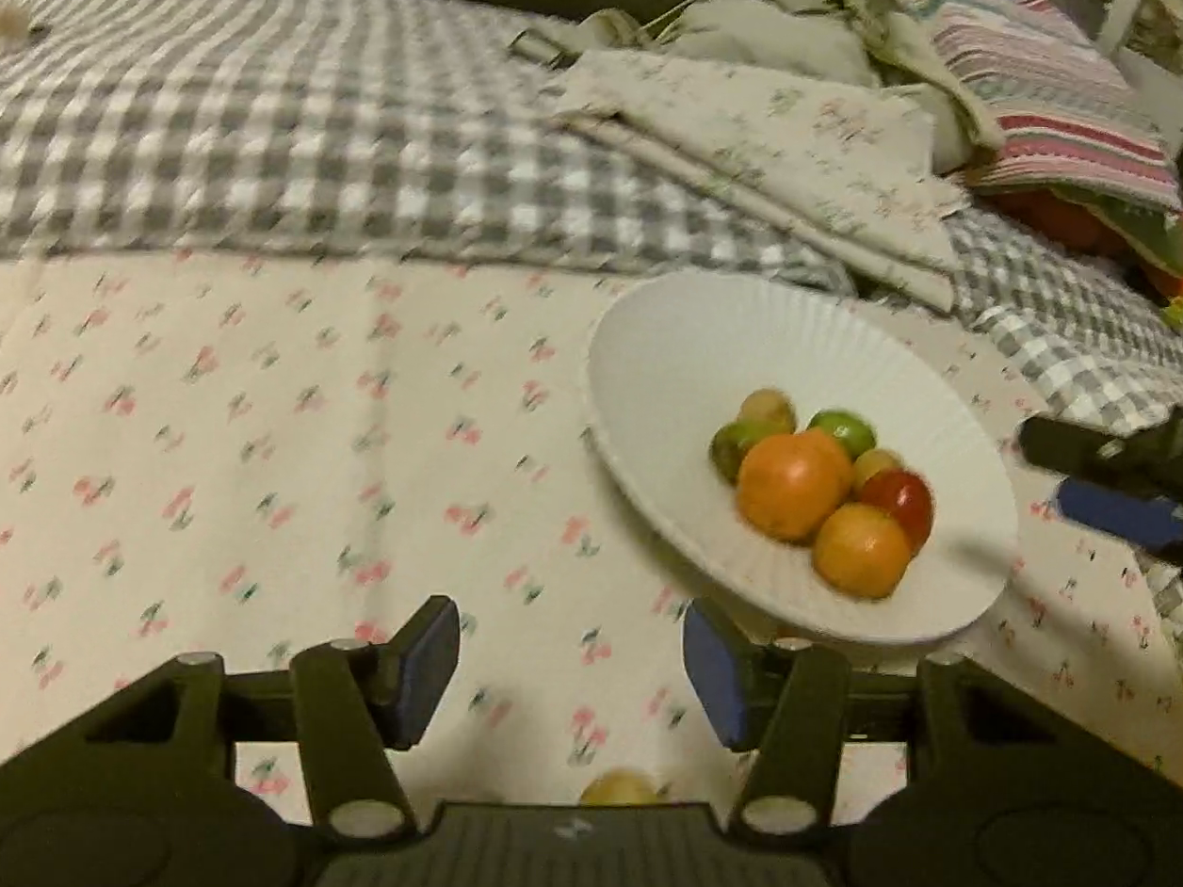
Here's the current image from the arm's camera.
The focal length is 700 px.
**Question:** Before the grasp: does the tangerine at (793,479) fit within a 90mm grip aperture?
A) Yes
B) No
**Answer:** A

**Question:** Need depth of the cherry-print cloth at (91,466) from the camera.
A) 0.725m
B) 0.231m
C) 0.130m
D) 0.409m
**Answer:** B

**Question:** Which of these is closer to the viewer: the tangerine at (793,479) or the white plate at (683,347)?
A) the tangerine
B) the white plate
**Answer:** A

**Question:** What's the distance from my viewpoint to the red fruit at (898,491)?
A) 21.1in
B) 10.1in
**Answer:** B

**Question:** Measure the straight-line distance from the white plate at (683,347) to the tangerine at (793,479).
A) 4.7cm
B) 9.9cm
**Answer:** B

